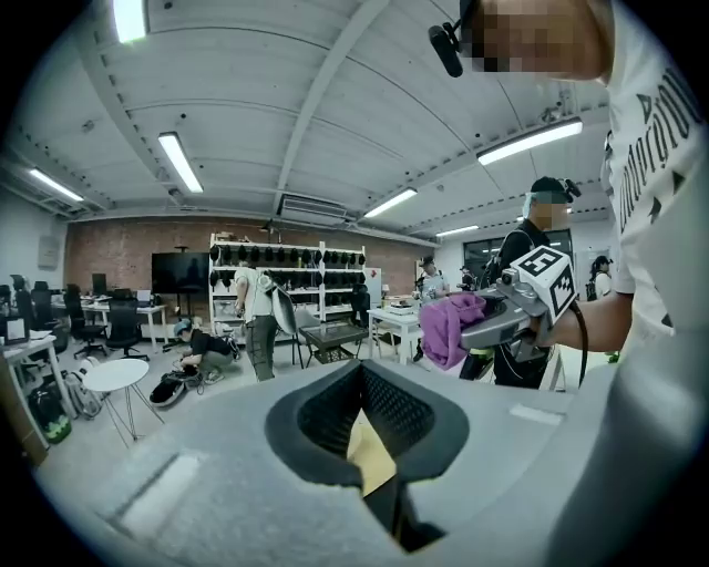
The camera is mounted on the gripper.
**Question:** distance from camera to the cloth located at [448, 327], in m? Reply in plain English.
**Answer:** The cloth located at [448, 327] is at a depth of 0.18 m.

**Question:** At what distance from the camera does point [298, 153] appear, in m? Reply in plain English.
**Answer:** Seen from the camera, point [298, 153] lies at a depth of 1.89 m.

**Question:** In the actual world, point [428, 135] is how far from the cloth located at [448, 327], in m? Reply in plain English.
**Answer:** Going straight from point [428, 135] to the cloth located at [448, 327] covers 2.37 m.

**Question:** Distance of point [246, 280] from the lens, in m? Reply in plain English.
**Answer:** The depth of point [246, 280] is 1.42 m.

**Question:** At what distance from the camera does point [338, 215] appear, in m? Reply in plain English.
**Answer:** The camera sees point [338, 215] at a depth of 3.48 m.

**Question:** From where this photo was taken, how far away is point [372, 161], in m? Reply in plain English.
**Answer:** The distance from the camera to point [372, 161] is 2.12 m.

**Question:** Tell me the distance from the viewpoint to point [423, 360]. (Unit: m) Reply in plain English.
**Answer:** The distance between the camera and point [423, 360] comes out to 2.29 m.

